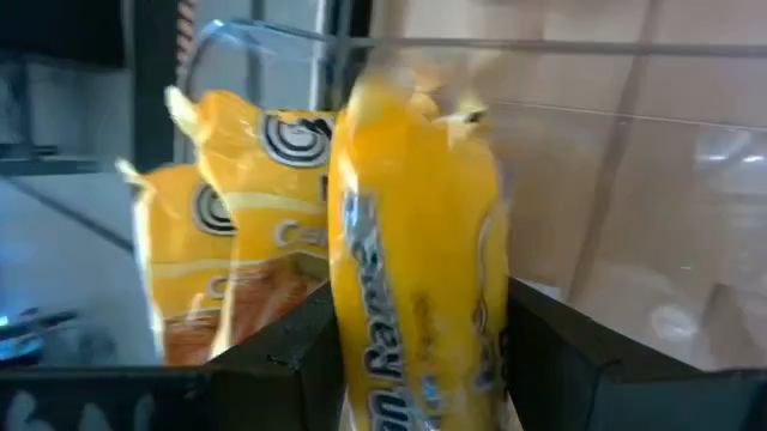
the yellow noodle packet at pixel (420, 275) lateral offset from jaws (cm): 0.4 to the left
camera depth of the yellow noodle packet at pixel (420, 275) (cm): 7.5
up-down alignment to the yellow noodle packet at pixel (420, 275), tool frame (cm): 1.9 up
